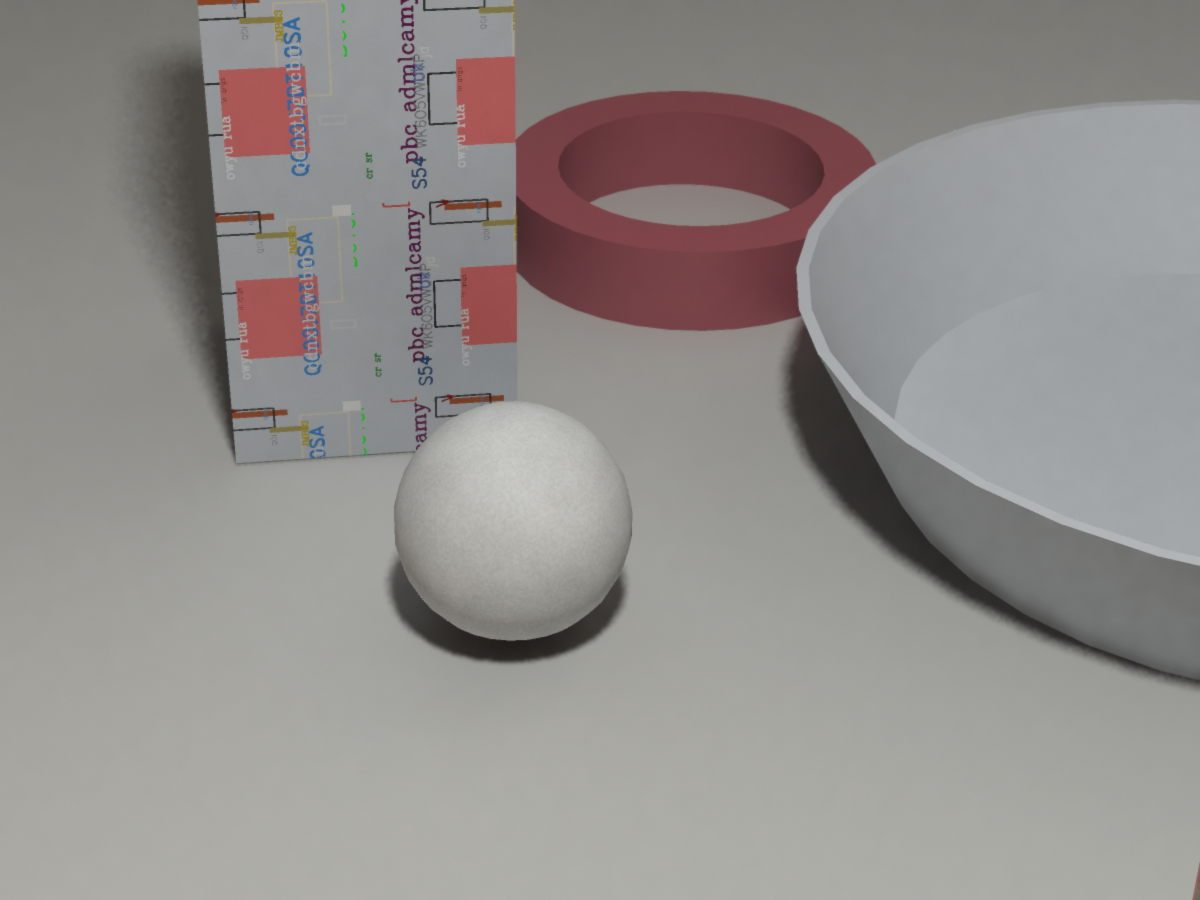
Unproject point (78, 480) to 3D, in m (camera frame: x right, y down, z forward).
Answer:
(-0.127, 0.007, 0.566)

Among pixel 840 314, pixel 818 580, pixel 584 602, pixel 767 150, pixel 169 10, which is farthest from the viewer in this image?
pixel 169 10

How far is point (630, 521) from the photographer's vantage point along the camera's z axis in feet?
1.647

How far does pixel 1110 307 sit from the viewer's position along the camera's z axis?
63.8cm

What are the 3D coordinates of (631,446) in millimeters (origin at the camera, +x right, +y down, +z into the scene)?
(8, -1, 582)

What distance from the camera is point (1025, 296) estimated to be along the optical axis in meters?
0.643

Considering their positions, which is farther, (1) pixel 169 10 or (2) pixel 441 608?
(1) pixel 169 10

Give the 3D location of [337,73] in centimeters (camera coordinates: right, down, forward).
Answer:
(-5.9, -8.4, 52.2)

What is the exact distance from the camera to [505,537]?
1.578 ft

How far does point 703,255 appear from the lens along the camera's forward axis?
0.620 metres

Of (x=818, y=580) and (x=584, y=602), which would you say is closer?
(x=584, y=602)

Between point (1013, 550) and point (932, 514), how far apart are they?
0.096ft

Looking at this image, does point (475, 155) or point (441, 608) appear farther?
point (475, 155)

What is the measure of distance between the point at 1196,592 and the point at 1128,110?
22.1cm

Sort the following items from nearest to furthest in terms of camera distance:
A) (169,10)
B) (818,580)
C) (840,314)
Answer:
(818,580) < (840,314) < (169,10)

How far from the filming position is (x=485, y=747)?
482mm

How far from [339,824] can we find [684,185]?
0.302 meters

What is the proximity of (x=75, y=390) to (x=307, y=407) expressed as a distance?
0.074 meters

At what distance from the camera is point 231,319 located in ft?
1.806

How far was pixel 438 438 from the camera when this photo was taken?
0.496 m

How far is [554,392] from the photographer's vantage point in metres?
0.604

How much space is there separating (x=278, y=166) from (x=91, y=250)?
15.5 centimetres

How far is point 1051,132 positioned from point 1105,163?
18mm
